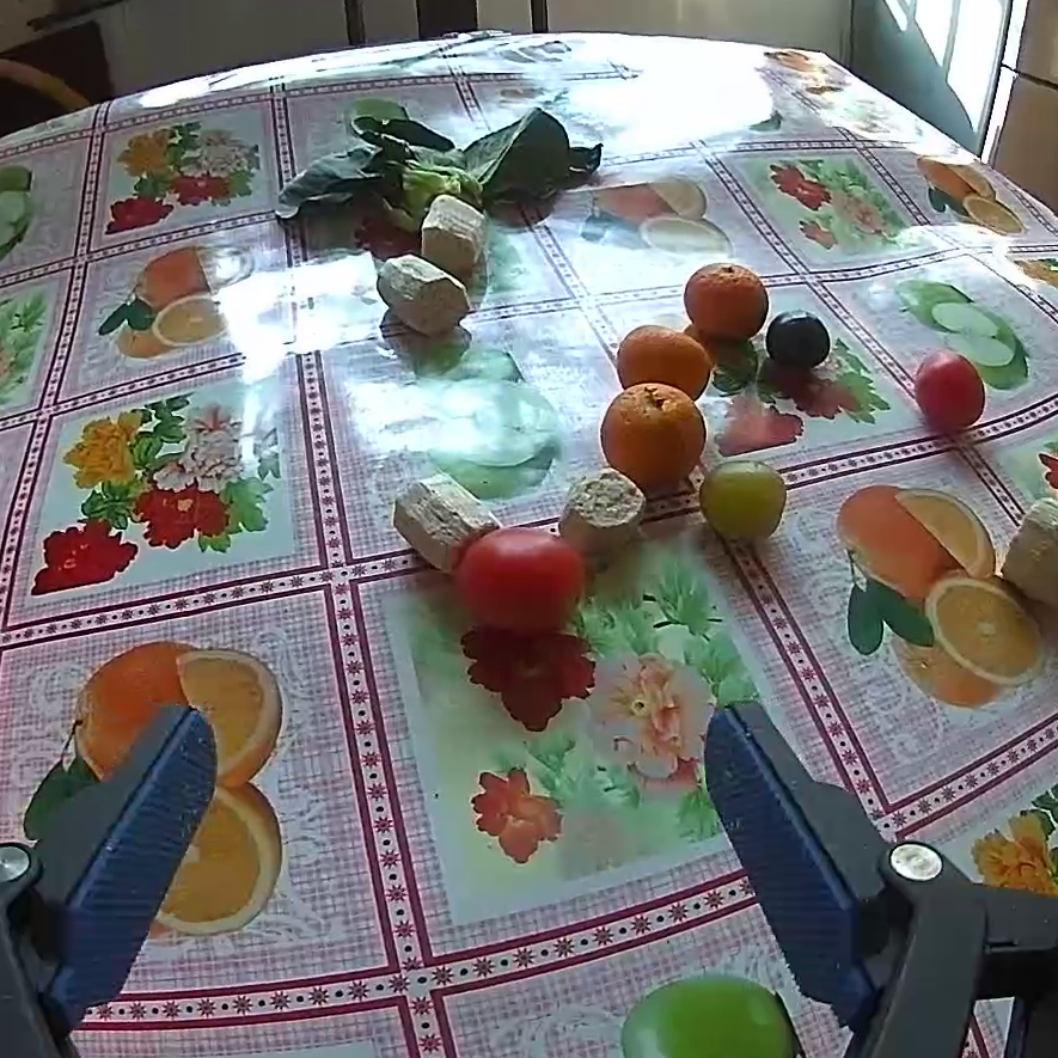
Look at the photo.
Q: Is the big red tomato at (x=518, y=579) a place that the green fruit at (x=690, y=1027) reaches by moving closer to the camera or farther from the camera?
A: farther
Q: which direction does the green fruit at (x=690, y=1027) need to be dragged to reach the big red tomato at (x=518, y=579), right or left?
A: left
Q: Say whether the green fruit at (x=690, y=1027) appears up or down from the big red tomato at (x=518, y=579) in the image.
A: down
Q: Is the big red tomato at (x=518, y=579) too broad to fit between fingers with a 8.6 cm opening? (yes/no)
A: no
